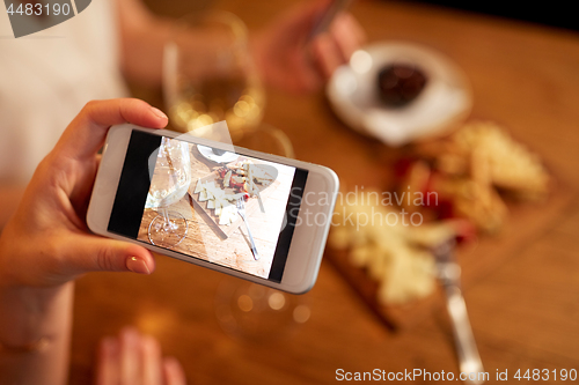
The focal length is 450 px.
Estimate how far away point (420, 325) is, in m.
0.376
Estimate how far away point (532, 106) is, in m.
0.498
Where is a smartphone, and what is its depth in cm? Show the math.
Pixel: (214, 205)
Edges: (99, 172), (325, 235)
Apparent span = √((325 − 99)² + (235 − 172)²) = 235 px
Physical span ≈ 13.8 cm
Depth = focal length × physical span ÷ apparent span = 450 × 13.8 ÷ 235 = 26.4 cm
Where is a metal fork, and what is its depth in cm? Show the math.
Pixel: (457, 312)
Edges: (442, 243), (475, 384)
Apparent span = √((475 − 442)² + (384 − 243)²) = 145 px
Physical span ≈ 12.1 cm
Depth = focal length × physical span ÷ apparent span = 450 × 12.1 ÷ 145 = 37.6 cm
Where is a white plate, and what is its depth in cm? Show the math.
Pixel: (411, 116)
Edges: (327, 90), (471, 98)
Apparent span = √((471 − 327)² + (98 − 90)²) = 144 px
Physical span ≈ 15.4 cm
Depth = focal length × physical span ÷ apparent span = 450 × 15.4 ÷ 144 = 48.1 cm
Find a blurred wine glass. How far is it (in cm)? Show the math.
Pixel: (212, 75)
Edges: (196, 14), (234, 141)
Apparent span = √((234 − 196)² + (141 − 14)²) = 133 px
Physical span ≈ 12.1 cm
Depth = focal length × physical span ÷ apparent span = 450 × 12.1 ÷ 133 = 40.9 cm
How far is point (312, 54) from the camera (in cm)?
44.6
